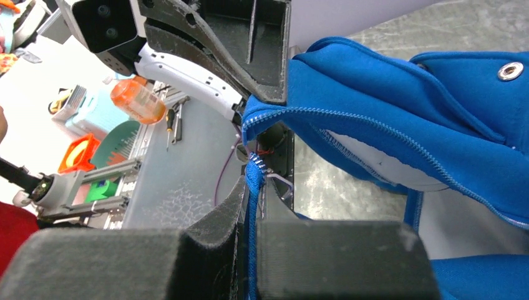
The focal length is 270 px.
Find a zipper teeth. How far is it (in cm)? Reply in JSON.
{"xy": [316, 112], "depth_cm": 15.3}
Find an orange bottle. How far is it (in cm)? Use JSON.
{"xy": [135, 99], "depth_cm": 81.0}
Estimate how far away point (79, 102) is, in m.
2.256
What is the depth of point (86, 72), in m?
2.530
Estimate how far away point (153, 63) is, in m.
0.468
